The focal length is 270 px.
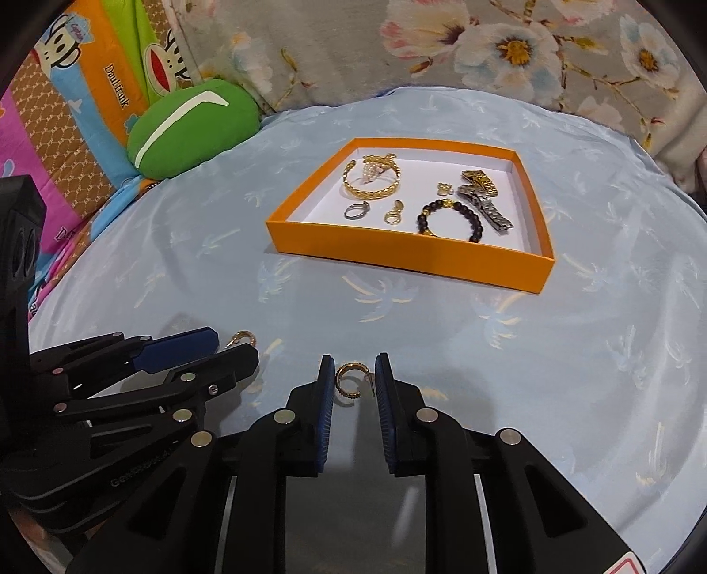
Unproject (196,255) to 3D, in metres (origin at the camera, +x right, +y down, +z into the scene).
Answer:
(-0.163, -0.043, 0.246)

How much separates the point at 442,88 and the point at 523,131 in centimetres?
19.3

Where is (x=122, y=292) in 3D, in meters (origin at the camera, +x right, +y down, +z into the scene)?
(-0.270, -0.005, 0.232)

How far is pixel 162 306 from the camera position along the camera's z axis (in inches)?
8.01

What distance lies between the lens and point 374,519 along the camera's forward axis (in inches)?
3.62

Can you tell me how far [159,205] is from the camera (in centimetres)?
38.3

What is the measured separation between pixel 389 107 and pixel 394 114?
3.2cm

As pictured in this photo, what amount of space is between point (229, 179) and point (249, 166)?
43mm

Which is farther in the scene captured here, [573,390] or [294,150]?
[294,150]

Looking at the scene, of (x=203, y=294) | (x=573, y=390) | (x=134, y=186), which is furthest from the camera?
(x=134, y=186)

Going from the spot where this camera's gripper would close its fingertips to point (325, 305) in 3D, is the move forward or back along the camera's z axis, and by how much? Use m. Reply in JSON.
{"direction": "forward", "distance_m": 0.048}

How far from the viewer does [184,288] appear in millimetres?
214

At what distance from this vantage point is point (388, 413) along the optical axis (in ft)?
0.276

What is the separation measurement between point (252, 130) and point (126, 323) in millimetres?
555

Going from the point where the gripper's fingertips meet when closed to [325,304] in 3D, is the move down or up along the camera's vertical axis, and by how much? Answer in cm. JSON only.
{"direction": "up", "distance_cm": 3.2}

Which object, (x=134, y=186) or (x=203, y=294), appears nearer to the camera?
(x=203, y=294)

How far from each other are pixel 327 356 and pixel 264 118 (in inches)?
28.00

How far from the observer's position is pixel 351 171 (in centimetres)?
30.9

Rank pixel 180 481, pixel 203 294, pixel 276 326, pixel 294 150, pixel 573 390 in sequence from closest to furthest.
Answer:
pixel 180 481 → pixel 573 390 → pixel 276 326 → pixel 203 294 → pixel 294 150

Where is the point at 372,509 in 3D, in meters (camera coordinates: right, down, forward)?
(0.008, 0.095, 0.095)

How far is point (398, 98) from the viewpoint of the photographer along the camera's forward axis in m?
0.433

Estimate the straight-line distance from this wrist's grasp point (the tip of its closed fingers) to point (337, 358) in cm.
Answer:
2.4

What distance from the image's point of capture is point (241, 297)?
194 mm

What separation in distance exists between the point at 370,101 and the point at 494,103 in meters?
0.254

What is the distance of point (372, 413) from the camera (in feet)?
0.417

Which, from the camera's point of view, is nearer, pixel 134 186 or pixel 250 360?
pixel 250 360

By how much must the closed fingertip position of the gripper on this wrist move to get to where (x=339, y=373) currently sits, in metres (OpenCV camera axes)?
(-0.009, 0.004, 0.013)
